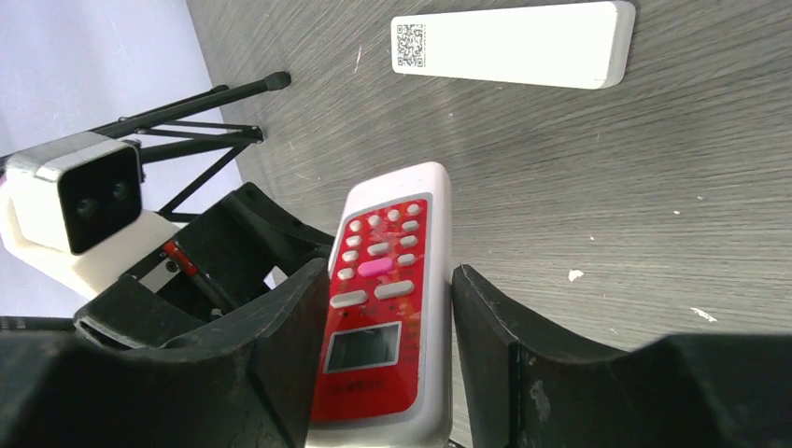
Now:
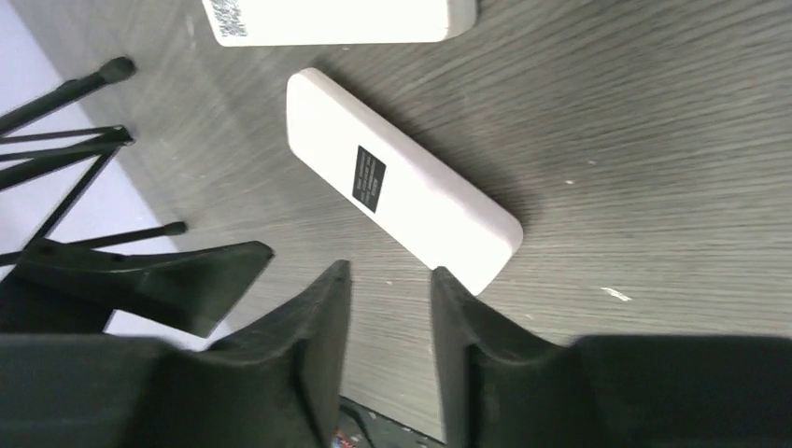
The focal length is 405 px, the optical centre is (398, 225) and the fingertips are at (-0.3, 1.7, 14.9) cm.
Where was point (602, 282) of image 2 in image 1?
[692, 302]
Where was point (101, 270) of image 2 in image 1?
[284, 229]
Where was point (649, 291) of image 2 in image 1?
[735, 314]
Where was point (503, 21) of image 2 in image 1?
[644, 82]
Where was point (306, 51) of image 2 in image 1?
[463, 85]
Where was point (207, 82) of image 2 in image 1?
[357, 99]
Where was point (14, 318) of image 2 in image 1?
[210, 243]
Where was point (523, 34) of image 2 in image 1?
[659, 93]
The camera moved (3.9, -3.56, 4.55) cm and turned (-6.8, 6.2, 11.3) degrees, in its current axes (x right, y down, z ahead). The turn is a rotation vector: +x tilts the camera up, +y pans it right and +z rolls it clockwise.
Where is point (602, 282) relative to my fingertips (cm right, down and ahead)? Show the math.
Match in image 1: (692, 302)
Lens distortion: small
Corrected for the turn = (692, 302) rotated by (6.8, -6.2, -11.3) degrees = (632, 200)
Parallax in y = 200 - 282 = -82 px
Pixels from centre = 200 - 225 = -25 px
Depth = (focal length × move down - pixels from centre × move ahead) / parallax = (405 × (-3.56) - (-25) × 4.55) / (-82) = (-1441.8 - (-113.75)) / (-82) = -1328.05 / (-82) = 16.2 cm
Right of the camera = (x - centre x) × depth / focal length = (602 - 398) × 16.2 / 405 = 8.2 cm
Down from the camera = (y - centre y) × depth / focal length = (282 - 225) × 16.2 / 405 = 2.3 cm
From the fingertips = (right, down, depth) - fingertips = (8.2, 2.3, 16.2) - (-0.3, 1.7, 14.9) = (8.5, 0.6, 1.3) cm
Between the fingers? no
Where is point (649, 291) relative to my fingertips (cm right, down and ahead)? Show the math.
Match in image 1: (735, 314)
Lens distortion: small
Corrected for the turn = (735, 314) rotated by (6.8, -6.2, -11.3) degrees = (670, 203)
Parallax in y = 203 - 291 = -88 px
Pixels from centre = 203 - 225 = -22 px
Depth = (focal length × move down - pixels from centre × move ahead) / parallax = (405 × (-3.56) - (-22) × 4.55) / (-88) = (-1441.8 - (-100.1)) / (-88) = -1341.7 / (-88) = 15.2 cm
Right of the camera = (x - centre x) × depth / focal length = (649 - 398) × 15.2 / 405 = 9.4 cm
Down from the camera = (y - centre y) × depth / focal length = (291 - 225) × 15.2 / 405 = 2.5 cm
From the fingertips = (right, down, depth) - fingertips = (9.4, 2.5, 15.2) - (-0.3, 1.7, 14.9) = (9.7, 0.8, 0.3) cm
Between the fingers? no
